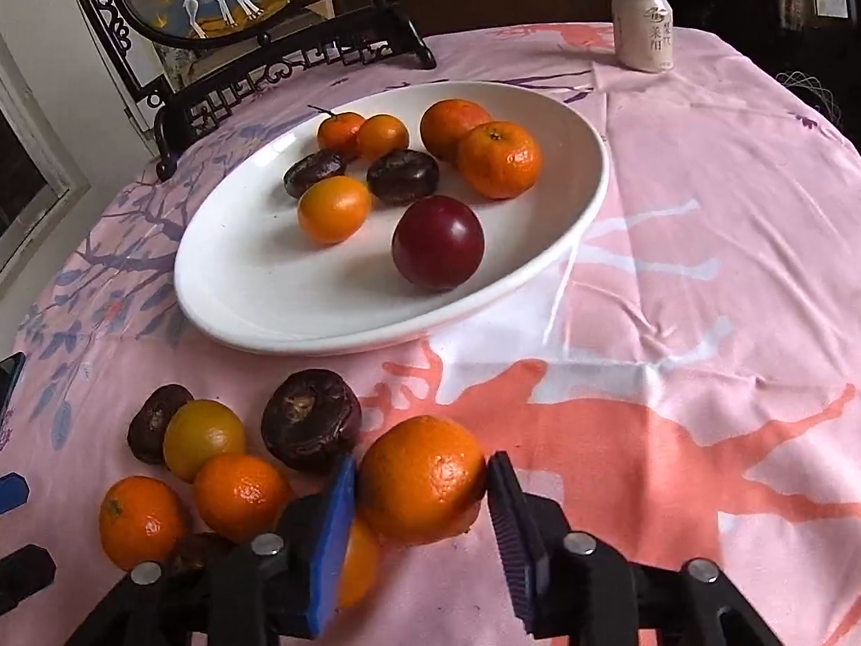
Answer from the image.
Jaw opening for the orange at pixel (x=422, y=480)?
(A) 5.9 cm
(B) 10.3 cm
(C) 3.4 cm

C

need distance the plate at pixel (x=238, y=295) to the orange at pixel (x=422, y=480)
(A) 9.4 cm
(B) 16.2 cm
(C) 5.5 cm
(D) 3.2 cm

B

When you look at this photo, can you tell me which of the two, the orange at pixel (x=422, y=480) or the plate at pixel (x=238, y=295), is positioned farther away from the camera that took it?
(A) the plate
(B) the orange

A

